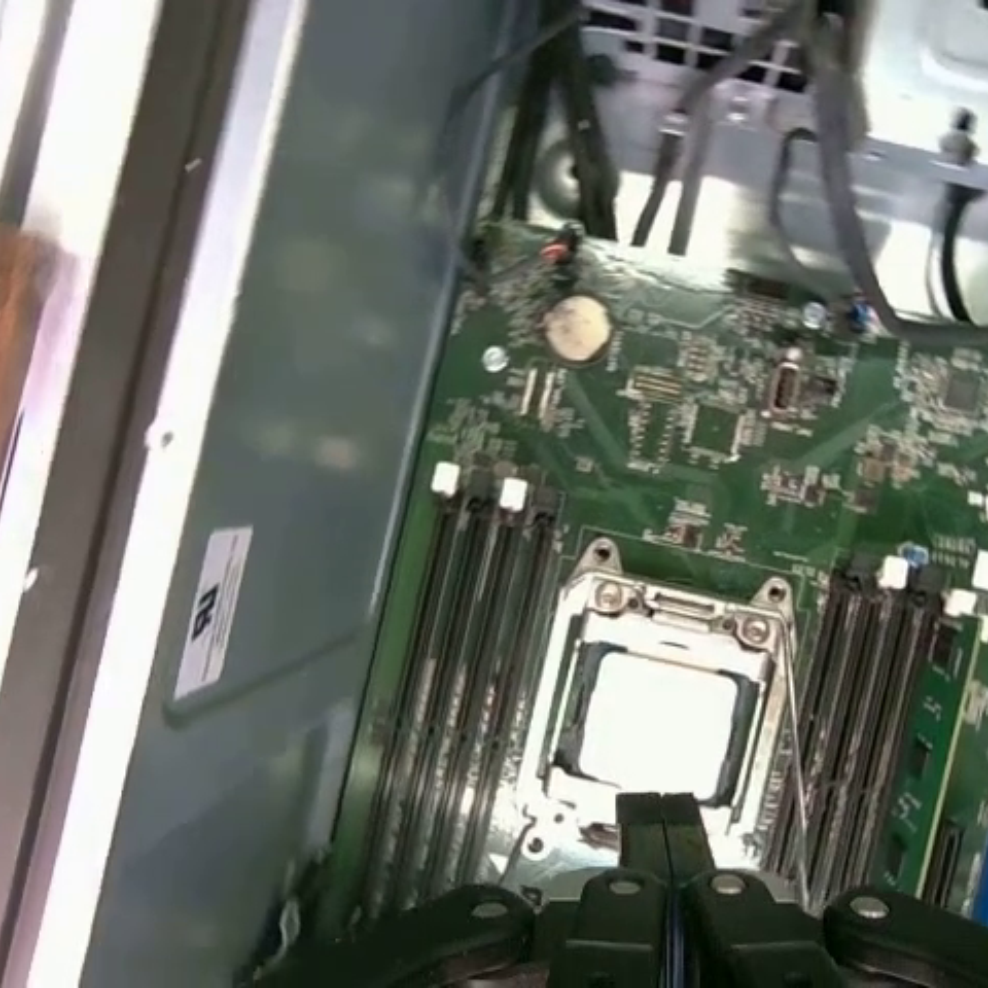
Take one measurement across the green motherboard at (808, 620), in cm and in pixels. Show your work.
Physical span ≈ 18.0 cm
Edges: (801, 883), (817, 304)
Apparent span = √((817 − 801)² + (883 − 304)²) = 579 px
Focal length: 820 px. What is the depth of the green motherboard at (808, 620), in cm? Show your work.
Distance = focal length × physical span ÷ apparent span = 820 × 18.0 ÷ 579 = 25.5 cm
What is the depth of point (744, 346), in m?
0.26
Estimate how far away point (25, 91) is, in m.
0.28
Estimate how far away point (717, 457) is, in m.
0.26
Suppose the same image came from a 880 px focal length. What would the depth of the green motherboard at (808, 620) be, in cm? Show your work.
Distance = focal length × physical span ÷ apparent span = 880 × 18.0 ÷ 579 = 27.4 cm
